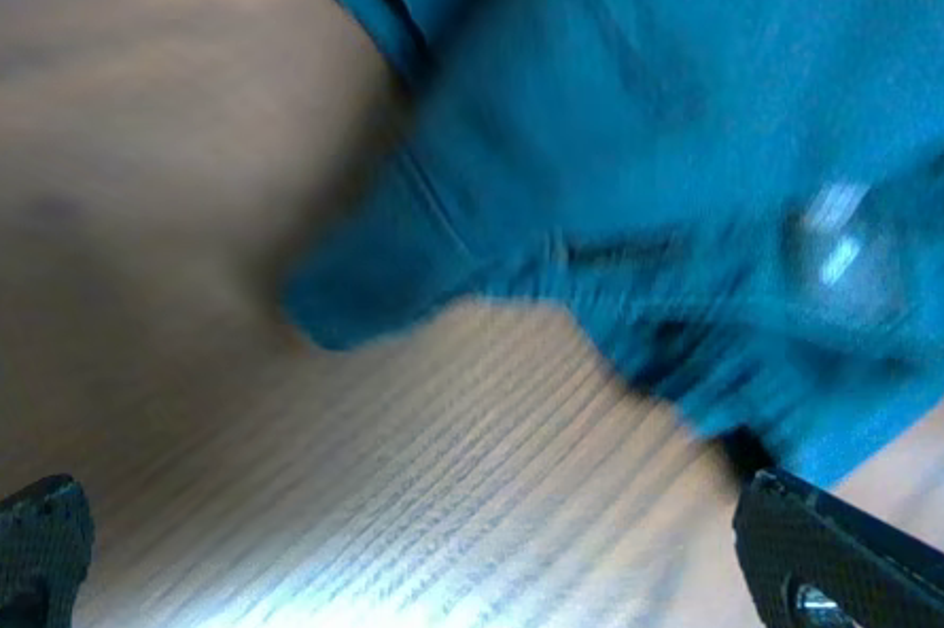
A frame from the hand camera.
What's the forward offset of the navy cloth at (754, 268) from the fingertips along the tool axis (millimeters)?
115 mm

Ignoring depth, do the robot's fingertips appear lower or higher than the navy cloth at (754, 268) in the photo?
lower

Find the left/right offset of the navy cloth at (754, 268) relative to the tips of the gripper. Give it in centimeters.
right 10.2 cm

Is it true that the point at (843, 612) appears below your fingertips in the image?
yes

